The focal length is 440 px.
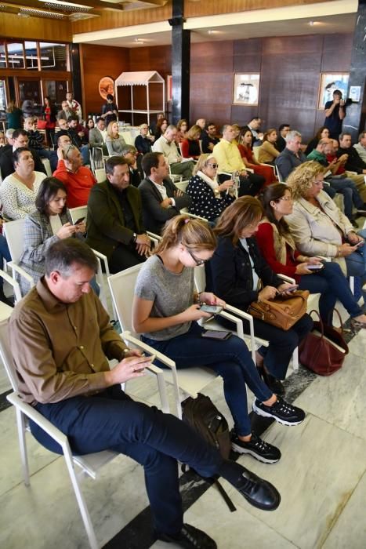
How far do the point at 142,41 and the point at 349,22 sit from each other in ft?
19.8

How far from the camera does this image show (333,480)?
6.73ft

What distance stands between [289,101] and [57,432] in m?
10.4

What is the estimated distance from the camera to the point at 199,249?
2.02 m

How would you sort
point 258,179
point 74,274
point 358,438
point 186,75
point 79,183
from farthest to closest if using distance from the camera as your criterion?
point 186,75
point 258,179
point 79,183
point 358,438
point 74,274

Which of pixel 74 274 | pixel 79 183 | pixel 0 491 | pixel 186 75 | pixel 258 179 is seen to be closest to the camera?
pixel 74 274

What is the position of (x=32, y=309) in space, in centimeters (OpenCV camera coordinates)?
(-53, 12, 154)

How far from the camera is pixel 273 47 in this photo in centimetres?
1025

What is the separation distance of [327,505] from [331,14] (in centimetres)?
753

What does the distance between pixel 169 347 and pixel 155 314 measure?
0.58 feet

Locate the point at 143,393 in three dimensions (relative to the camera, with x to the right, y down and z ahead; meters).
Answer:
(-0.23, 0.69, 2.59)

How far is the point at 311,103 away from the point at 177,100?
312 cm

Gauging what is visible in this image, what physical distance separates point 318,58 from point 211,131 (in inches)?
135

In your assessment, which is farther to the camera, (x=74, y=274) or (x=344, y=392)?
(x=344, y=392)

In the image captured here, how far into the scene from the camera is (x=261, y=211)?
2496 mm

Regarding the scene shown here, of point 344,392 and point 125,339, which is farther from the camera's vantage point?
point 344,392

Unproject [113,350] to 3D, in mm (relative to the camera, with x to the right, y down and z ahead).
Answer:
(-298, 327, 1889)

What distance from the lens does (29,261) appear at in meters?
2.80

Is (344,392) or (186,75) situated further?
(186,75)

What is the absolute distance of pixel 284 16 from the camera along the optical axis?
761cm

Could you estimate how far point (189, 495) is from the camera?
1.94 meters

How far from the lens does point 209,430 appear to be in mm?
2018

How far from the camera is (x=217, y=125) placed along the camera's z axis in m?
11.8
